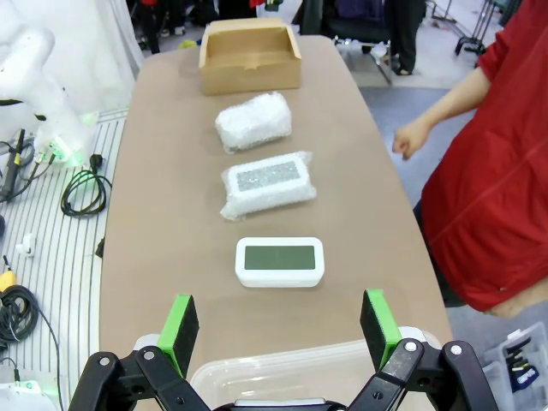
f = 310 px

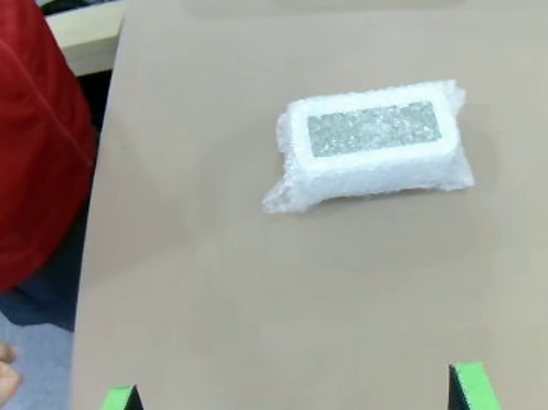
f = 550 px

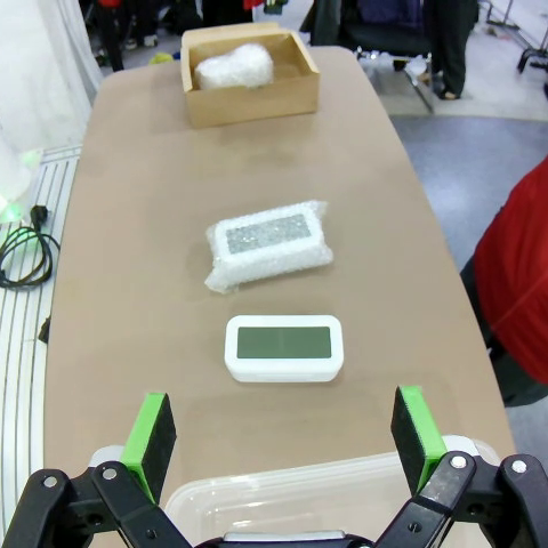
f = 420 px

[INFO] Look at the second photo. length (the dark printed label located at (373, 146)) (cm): 10.8
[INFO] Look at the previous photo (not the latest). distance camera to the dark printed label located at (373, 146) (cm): 44.6
